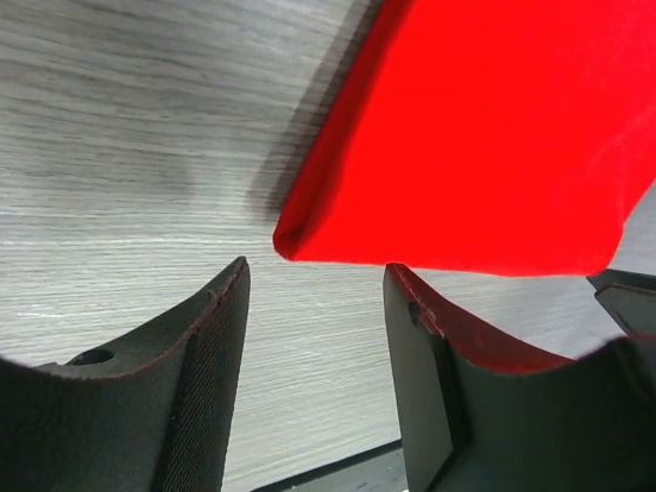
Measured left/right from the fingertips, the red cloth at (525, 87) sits 8 cm right.
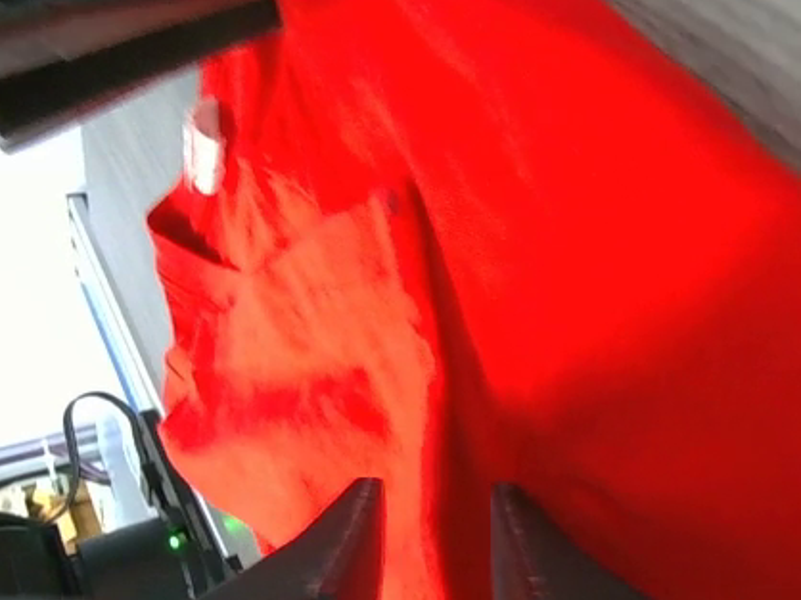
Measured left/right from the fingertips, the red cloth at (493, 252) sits 1 cm right.
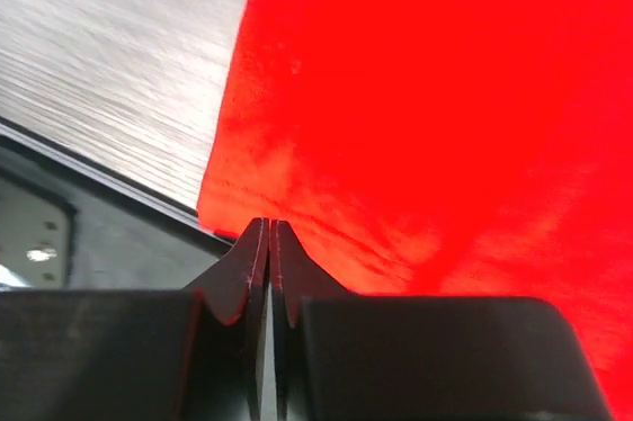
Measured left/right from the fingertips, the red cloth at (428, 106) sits 6 cm right.
